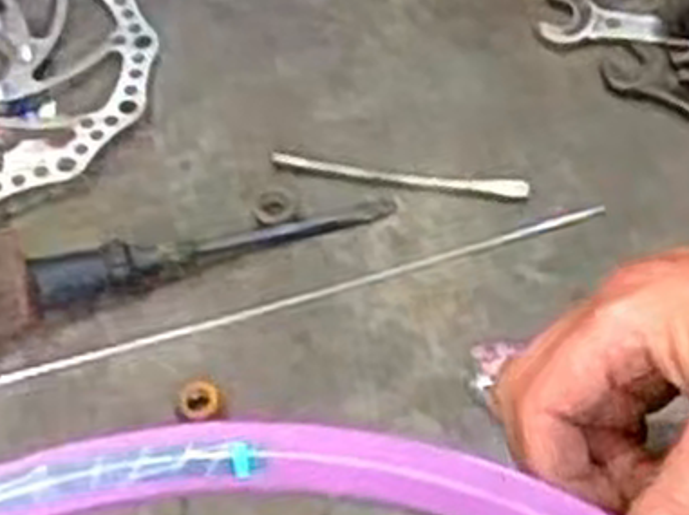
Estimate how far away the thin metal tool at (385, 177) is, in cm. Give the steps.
Opposite edges: (271, 162), (531, 191)
True size parallel to the image plane ≈ 10.8 cm
Size in the image = √((531 − 271)² + (191 − 162)²) = 262 px
Focal length ≈ 1420 px
Depth = focal length × true size / size in the image = 1420 × 10.8 / 262 = 58.5 cm
